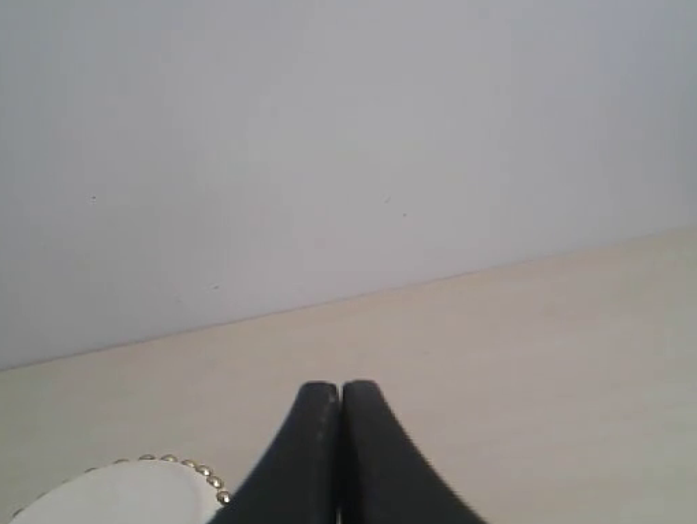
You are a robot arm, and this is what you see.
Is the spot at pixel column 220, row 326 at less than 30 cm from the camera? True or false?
false

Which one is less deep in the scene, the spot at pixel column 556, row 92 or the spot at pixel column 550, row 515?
The spot at pixel column 550, row 515, by the look of it.

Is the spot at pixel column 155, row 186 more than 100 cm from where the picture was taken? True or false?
false

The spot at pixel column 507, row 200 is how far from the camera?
The depth is 66.5 cm.

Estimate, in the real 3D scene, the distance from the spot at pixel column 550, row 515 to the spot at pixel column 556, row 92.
Somewhere around 37.9 cm.

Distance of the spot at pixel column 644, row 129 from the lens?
64.5 cm or so.

